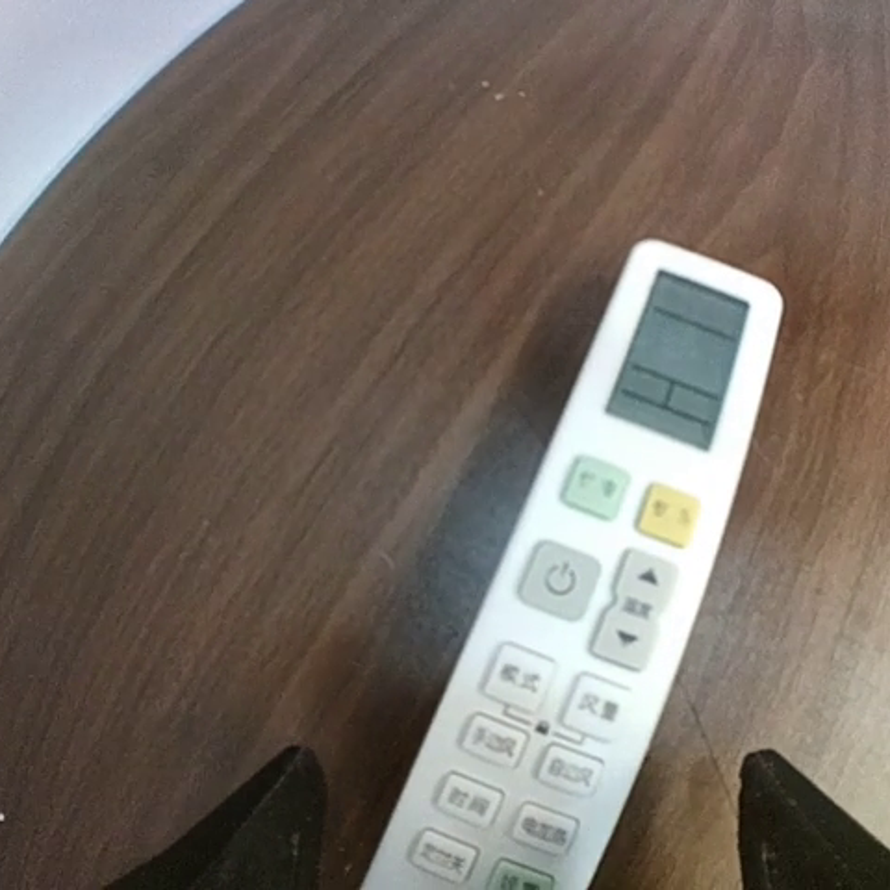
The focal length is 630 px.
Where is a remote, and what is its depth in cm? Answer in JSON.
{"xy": [542, 727], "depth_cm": 9.7}
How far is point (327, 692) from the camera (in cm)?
11.8
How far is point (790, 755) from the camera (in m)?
0.112
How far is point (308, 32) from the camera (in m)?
0.195
